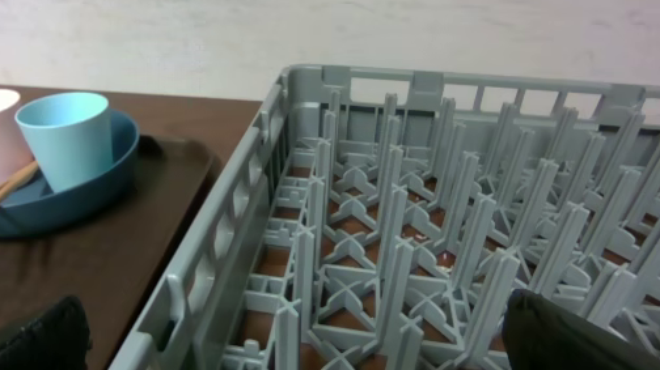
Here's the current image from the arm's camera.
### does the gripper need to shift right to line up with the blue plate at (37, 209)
No

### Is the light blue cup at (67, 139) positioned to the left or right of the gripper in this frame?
Left

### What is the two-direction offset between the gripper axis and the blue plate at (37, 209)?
Left by 197 mm, down by 93 mm

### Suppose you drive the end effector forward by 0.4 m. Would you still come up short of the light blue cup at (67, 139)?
No

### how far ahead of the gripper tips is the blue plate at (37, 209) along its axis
218 mm

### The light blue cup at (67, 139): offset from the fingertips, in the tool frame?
Left by 185 mm, down by 50 mm, forward by 263 mm

